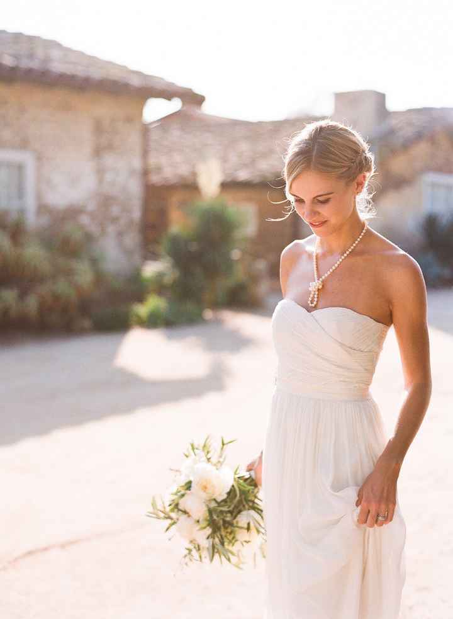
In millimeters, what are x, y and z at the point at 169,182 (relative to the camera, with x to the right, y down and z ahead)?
(-1383, -3072, 17641)

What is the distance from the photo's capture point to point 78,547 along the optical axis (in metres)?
3.38

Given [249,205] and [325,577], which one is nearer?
[325,577]

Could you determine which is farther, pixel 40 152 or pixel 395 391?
pixel 40 152

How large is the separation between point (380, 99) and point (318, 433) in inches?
702

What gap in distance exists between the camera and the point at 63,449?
16.0 ft

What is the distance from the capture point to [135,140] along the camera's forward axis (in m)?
11.2

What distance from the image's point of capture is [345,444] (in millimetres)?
2008

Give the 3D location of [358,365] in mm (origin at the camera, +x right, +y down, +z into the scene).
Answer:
(364, 155, 2006)

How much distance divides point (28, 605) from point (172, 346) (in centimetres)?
611

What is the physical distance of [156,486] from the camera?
13.7 feet

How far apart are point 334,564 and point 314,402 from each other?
1.44ft

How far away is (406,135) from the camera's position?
17.3 m

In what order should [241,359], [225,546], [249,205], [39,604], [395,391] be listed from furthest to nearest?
[249,205] > [241,359] > [395,391] > [39,604] > [225,546]

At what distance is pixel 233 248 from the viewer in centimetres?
1147

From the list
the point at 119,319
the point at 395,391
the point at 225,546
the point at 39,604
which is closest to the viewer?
the point at 225,546

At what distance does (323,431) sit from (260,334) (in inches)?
309

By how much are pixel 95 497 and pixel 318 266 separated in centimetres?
242

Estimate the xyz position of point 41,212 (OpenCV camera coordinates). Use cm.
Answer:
(-262, -138, 1032)

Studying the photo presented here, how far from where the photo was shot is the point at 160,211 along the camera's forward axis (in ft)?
60.9

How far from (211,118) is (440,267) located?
47.7ft

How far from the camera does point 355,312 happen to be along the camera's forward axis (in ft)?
6.39

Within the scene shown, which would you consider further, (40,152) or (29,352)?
(40,152)
